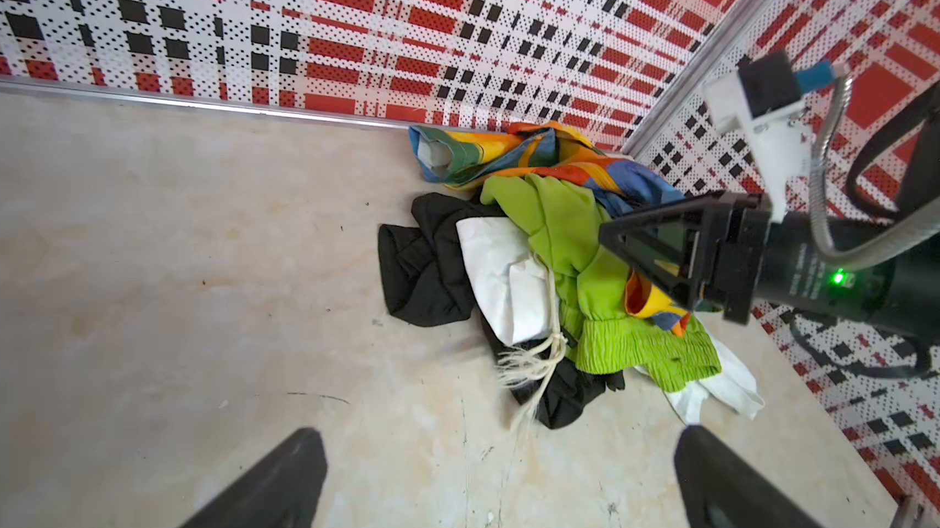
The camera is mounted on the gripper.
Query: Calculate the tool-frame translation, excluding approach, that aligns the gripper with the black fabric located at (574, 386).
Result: Right by 8.1cm / down by 20.8cm.
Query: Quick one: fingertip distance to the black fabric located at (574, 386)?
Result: 30.8cm.
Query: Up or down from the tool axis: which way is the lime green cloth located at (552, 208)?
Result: Down.
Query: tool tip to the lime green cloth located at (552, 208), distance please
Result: 30.0cm.
